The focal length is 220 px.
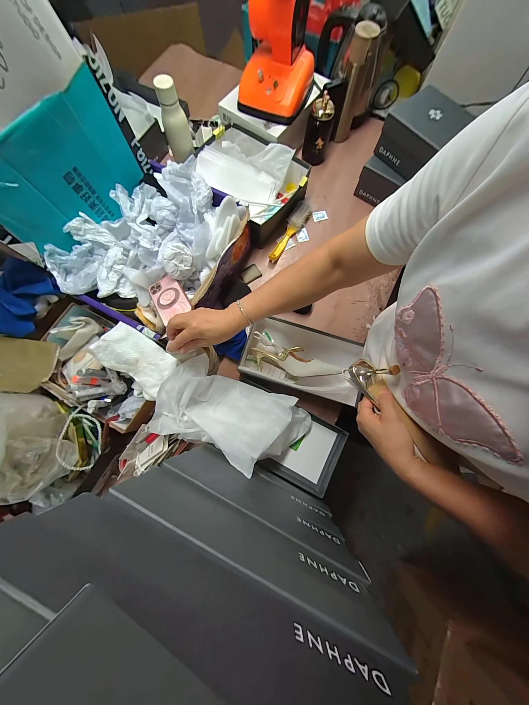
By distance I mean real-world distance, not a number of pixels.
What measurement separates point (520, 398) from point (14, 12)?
73.9 cm

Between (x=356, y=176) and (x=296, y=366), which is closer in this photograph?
(x=296, y=366)

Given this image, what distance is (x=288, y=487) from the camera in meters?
0.483

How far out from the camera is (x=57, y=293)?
1.646 ft

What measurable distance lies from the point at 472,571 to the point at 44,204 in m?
2.006

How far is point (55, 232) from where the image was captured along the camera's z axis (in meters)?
0.460

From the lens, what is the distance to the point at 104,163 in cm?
46.3

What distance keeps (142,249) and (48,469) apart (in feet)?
1.624

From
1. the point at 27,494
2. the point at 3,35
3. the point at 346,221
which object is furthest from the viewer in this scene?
the point at 346,221

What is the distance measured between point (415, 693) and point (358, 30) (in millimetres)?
2043

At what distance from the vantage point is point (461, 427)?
237mm

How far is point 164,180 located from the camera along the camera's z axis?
1.594 ft

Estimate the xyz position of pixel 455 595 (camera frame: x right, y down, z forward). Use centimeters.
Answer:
(84.9, 107.9, 99.0)

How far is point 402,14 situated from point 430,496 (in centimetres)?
117.7

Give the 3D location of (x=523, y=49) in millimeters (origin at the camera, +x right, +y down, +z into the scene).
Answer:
(646, -758, 557)

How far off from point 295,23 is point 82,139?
63.9 cm

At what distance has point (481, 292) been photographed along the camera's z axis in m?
0.195

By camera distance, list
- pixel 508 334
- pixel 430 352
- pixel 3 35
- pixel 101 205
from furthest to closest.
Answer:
1. pixel 101 205
2. pixel 3 35
3. pixel 430 352
4. pixel 508 334

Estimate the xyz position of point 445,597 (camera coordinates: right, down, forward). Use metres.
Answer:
(0.795, 1.080, 0.981)

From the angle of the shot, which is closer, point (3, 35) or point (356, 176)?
point (3, 35)

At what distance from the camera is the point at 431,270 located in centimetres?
24.1

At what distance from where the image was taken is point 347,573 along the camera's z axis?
0.269 metres

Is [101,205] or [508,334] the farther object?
[101,205]
